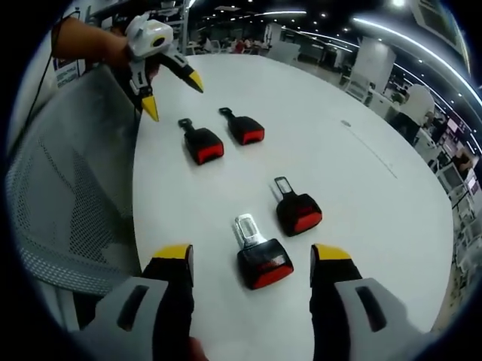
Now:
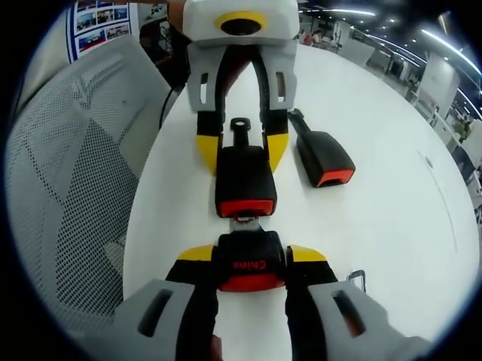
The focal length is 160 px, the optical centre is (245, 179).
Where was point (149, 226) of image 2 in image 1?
[144, 185]
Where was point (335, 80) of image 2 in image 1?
[256, 80]
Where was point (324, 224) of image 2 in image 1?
[248, 162]
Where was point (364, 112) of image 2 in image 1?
[279, 99]
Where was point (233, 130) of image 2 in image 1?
[182, 126]
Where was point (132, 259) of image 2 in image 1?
[135, 208]
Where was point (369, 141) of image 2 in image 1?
[281, 117]
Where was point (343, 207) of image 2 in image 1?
[260, 153]
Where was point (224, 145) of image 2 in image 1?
[180, 136]
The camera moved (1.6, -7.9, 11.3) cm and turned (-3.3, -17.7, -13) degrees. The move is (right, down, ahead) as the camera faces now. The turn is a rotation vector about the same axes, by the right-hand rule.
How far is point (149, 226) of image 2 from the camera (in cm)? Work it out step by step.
In image 1: (144, 185)
Lens distortion: too large to triangulate
Depth ≈ 13.7 cm
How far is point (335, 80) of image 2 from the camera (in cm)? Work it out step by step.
In image 1: (256, 80)
Lens distortion: too large to triangulate
Depth ≈ 37.0 cm
